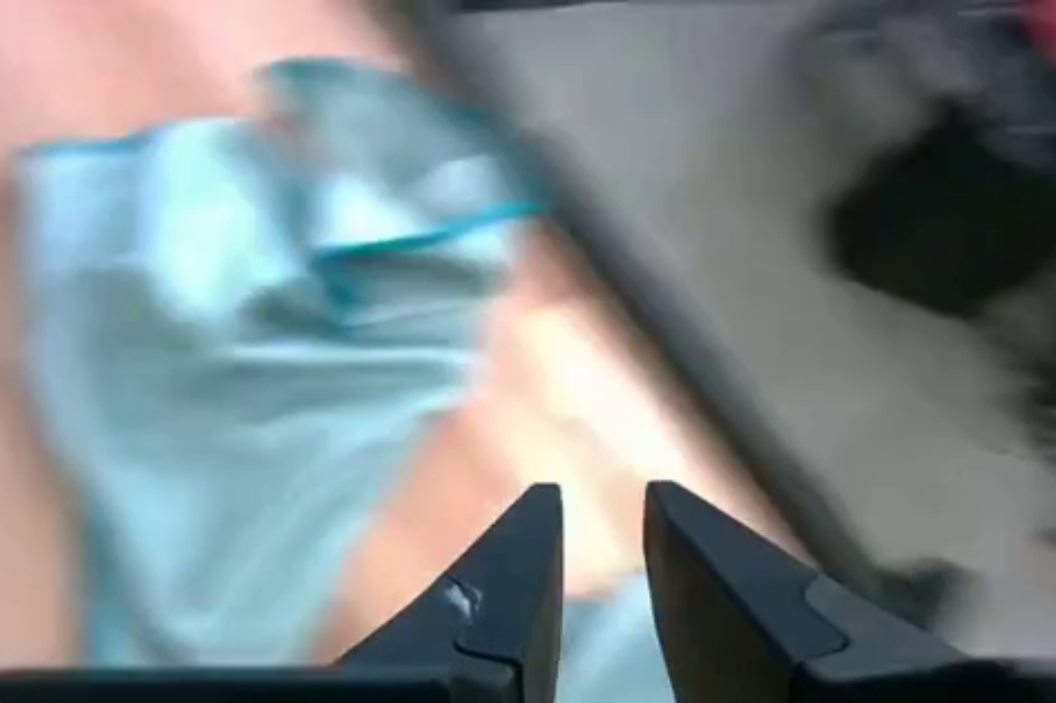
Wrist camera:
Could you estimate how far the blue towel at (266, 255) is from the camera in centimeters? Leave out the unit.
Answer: 28.5
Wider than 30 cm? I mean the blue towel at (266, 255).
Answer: no
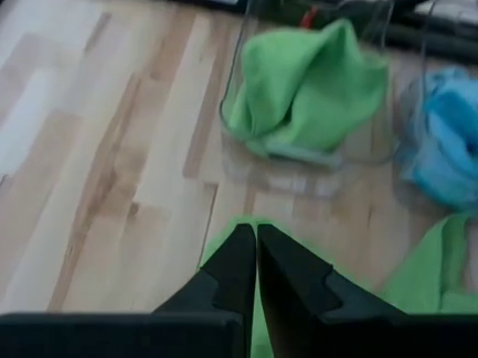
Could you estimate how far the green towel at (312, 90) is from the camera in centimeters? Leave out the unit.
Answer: 39.0
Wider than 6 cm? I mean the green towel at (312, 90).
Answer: yes
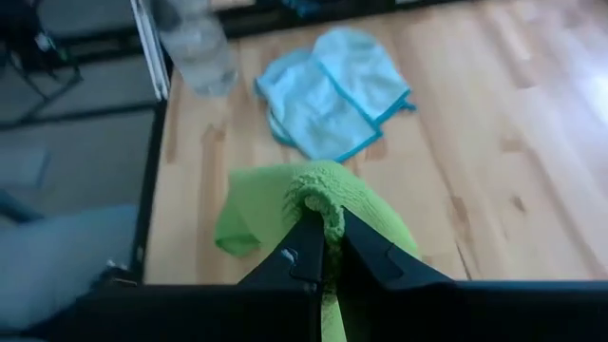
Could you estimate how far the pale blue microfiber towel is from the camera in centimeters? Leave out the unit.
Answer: 44.8
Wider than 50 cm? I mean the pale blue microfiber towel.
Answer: no
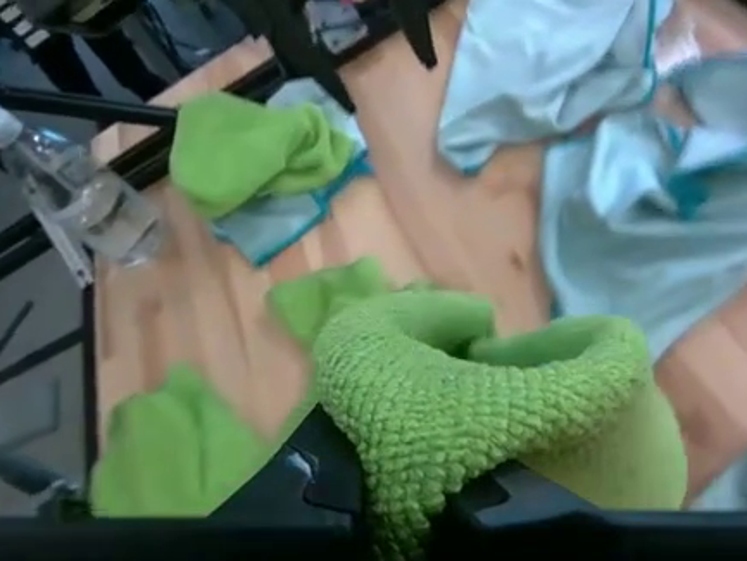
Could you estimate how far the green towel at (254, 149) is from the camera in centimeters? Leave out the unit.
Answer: 59.7
